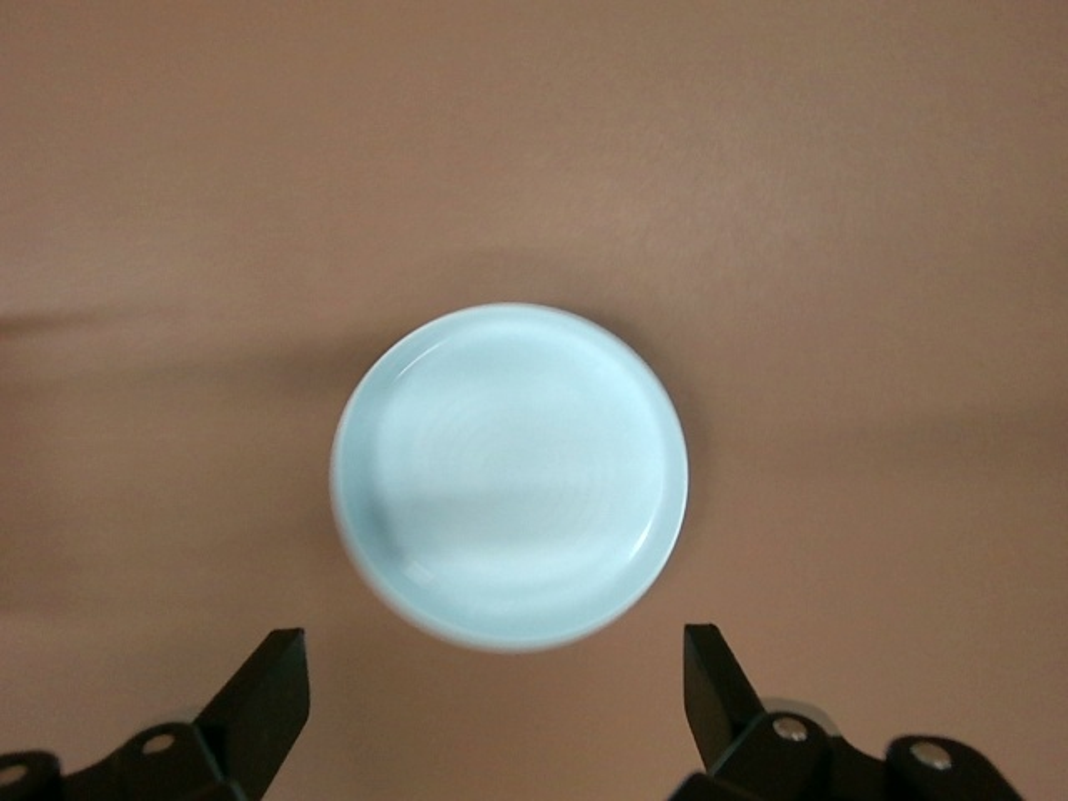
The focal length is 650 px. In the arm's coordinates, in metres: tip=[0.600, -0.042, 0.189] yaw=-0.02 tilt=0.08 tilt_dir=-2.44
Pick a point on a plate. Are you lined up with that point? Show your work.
Plate: at (509, 454)
Where the gripper would land: (535, 455)
Offset right in the image ≈ -0.013 m
Offset up in the image ≈ 0.001 m
Image right, in the arm's axes = (cos(yaw), sin(yaw)) = (cos(-0.02), sin(-0.02)) = (1.000, -0.020)
Image up, in the arm's axes = (-sin(yaw), cos(yaw)) = (0.020, 1.000)
Move = offset right × image right + offset up × image up = -0.013 × (1.000, -0.020) + 0.001 × (0.020, 1.000) = (-0.013, 0.001) m
Goal = tip + move = (0.600, -0.042) + (-0.013, 0.001) = (0.587, -0.041) m
Distance to move = √((-0.013)² + 0.001²) = 0.013 m
Lined up (within 0.02 m)? 0.013 < 0.02, so yes
